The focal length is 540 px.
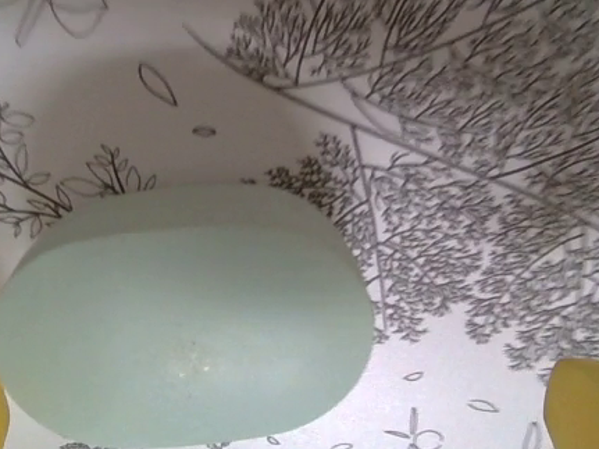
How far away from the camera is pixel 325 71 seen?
9.3cm

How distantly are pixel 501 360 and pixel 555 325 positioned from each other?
0.014 m

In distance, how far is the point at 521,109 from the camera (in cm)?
10.0

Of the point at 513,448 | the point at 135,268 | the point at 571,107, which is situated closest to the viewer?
the point at 135,268

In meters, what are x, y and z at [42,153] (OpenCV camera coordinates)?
(-0.046, -0.013, 0.093)

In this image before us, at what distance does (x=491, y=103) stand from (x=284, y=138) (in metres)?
0.038

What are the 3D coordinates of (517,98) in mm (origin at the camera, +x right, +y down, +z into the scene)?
(39, -23, 99)

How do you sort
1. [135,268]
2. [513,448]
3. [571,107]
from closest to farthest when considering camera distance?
[135,268] < [571,107] < [513,448]

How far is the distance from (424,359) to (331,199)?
0.143ft

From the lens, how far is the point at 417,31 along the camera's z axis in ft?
0.301

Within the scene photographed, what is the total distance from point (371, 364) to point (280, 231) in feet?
0.165

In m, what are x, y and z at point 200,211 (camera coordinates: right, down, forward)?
(-0.016, -0.002, 0.085)

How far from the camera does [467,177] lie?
10.4 cm

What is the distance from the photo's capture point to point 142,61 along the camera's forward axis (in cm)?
8.8

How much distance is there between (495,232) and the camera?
11.0 centimetres

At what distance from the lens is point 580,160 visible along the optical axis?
4.15 inches

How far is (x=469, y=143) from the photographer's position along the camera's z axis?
10.1 centimetres

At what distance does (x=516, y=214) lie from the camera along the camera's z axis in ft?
0.357

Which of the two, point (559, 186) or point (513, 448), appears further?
point (513, 448)

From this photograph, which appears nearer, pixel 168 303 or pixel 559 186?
pixel 168 303

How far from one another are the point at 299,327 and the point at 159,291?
0.90 inches

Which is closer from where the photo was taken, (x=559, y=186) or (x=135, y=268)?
(x=135, y=268)

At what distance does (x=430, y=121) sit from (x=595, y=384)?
0.049m
